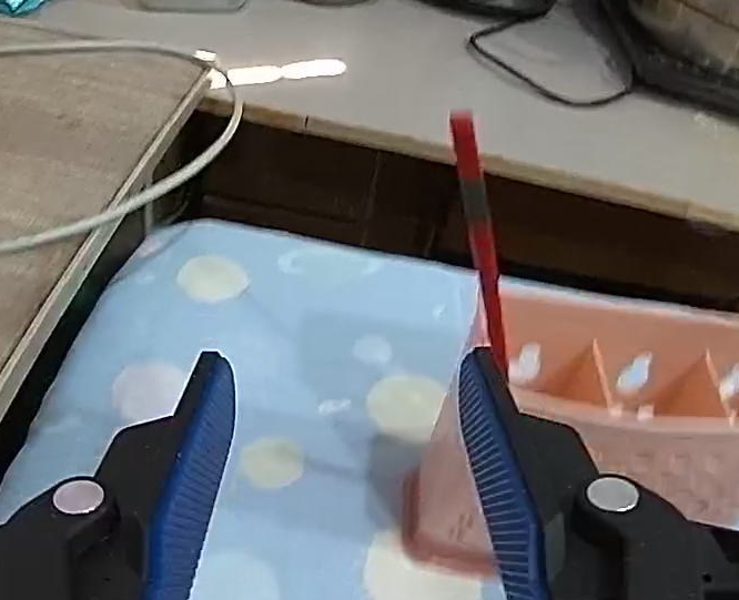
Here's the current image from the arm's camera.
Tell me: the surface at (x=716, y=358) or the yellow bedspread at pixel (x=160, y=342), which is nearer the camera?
Yellow bedspread not visible.
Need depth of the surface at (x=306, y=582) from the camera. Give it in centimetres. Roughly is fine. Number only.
32
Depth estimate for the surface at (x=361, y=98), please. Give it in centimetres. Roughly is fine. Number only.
60
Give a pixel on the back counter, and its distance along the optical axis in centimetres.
(x=410, y=67), 67 cm
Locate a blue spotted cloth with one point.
(x=299, y=355)
